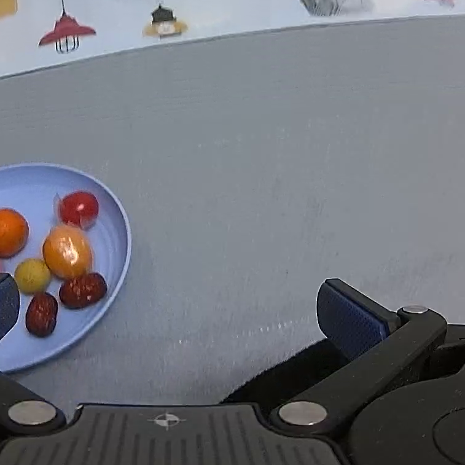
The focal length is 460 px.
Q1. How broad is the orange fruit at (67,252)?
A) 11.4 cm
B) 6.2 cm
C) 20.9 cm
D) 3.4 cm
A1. D) 3.4 cm

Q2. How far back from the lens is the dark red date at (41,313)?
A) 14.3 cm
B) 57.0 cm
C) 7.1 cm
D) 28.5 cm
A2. D) 28.5 cm

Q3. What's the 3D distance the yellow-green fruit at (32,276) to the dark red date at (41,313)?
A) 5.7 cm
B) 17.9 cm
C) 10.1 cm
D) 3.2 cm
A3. D) 3.2 cm

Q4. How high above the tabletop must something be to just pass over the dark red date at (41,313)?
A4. 1.8 cm

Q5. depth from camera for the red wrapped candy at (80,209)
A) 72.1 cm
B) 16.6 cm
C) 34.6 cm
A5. C) 34.6 cm

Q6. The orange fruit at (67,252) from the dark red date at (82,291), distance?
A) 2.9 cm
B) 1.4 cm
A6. A) 2.9 cm

